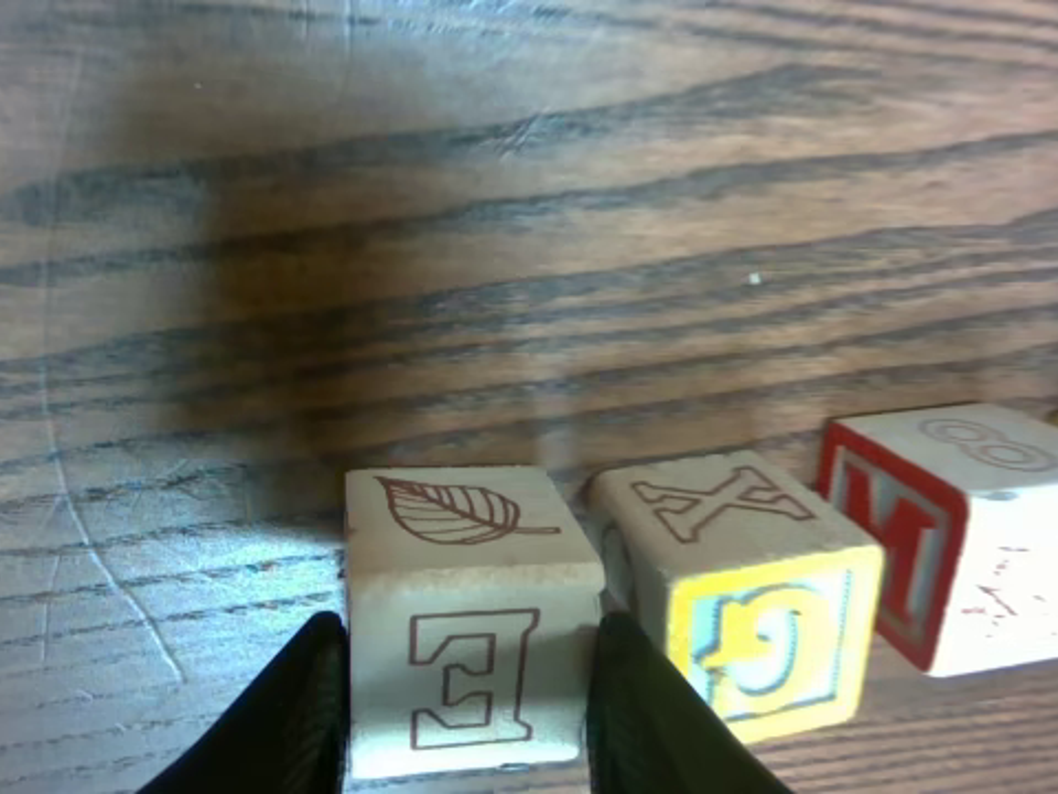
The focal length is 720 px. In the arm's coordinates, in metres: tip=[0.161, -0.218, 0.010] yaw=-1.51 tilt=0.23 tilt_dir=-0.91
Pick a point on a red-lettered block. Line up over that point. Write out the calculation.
Red-lettered block: at (1010, 510)
Spot straight below the gripper: (453, 652)
Offset right in the image ≈ 0.072 m
Offset up in the image ≈ 0.020 m
Image right, in the arm's axes = (cos(yaw), sin(yaw)) = (cos(-1.51), sin(-1.51)) = (0.061, -0.998)
Image up, in the arm's axes = (-sin(yaw), cos(yaw)) = (0.998, 0.061)
Move = offset right * image right + offset up * image up = 0.072 * (0.061, -0.998) + 0.020 * (0.998, 0.061) = (0.024, -0.071) m
Goal = tip + move = (0.161, -0.218) + (0.024, -0.071) = (0.185, -0.289) m
Distance to move = sqrt(0.024^2 + (-0.071)^2) = 0.075 m
Lined up already (within 0.02 m)? 0.075 >= 0.02, so no
